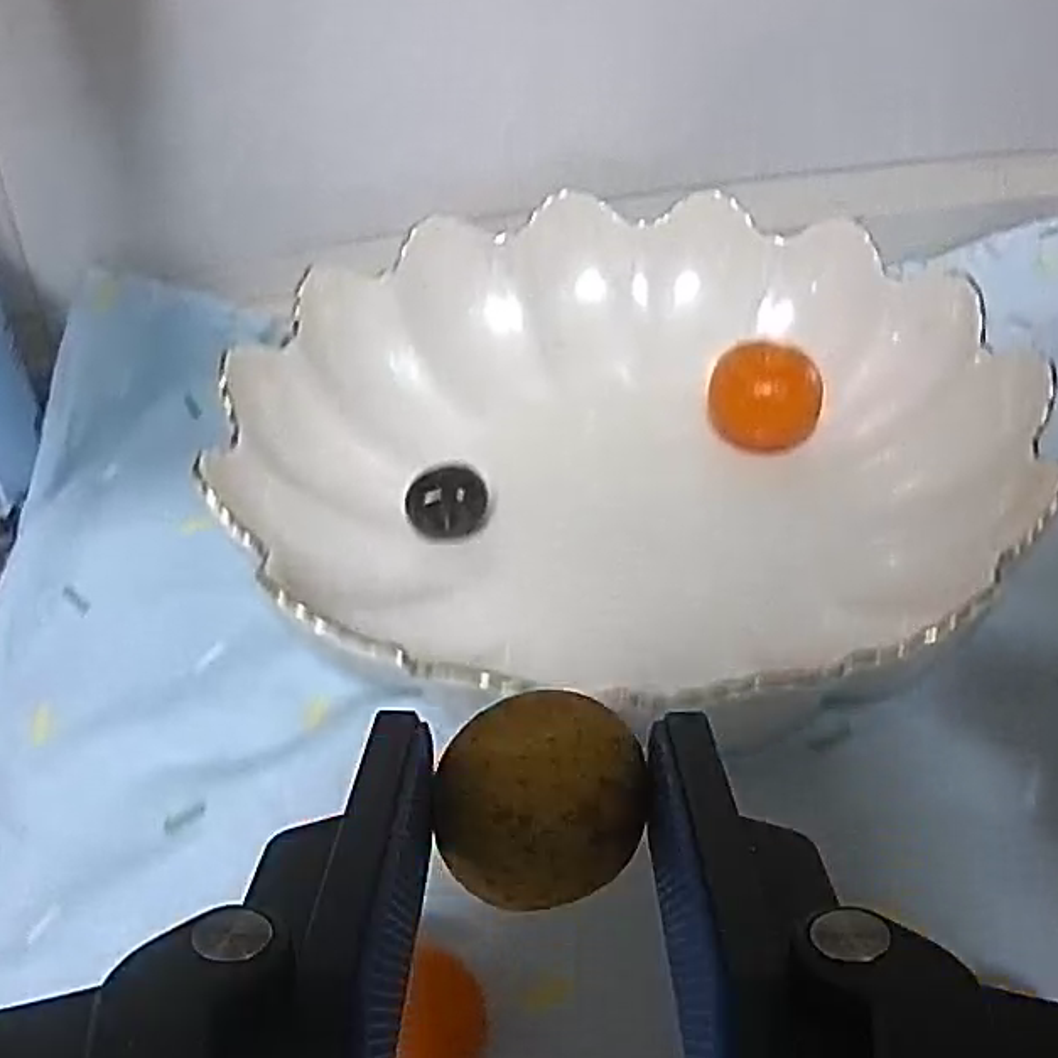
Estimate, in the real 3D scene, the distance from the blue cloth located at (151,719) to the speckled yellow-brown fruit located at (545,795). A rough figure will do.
9 inches
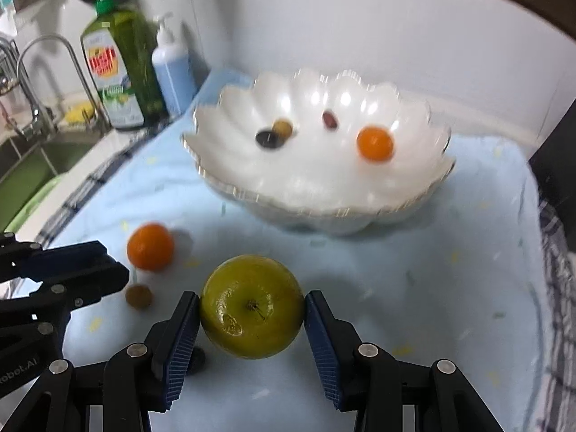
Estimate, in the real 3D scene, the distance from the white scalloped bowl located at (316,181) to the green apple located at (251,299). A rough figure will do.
8 inches
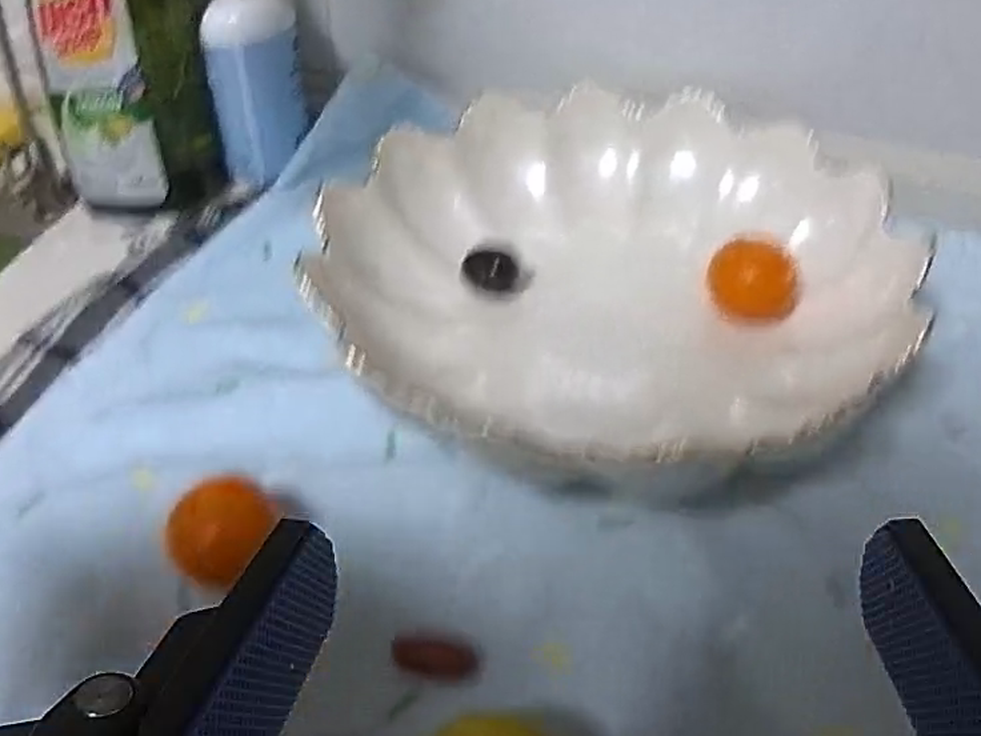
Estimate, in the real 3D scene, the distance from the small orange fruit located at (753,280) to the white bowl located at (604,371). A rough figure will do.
3 inches
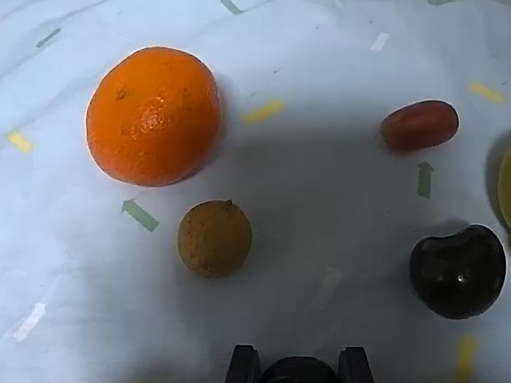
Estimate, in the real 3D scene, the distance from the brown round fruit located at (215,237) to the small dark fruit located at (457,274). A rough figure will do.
3 inches
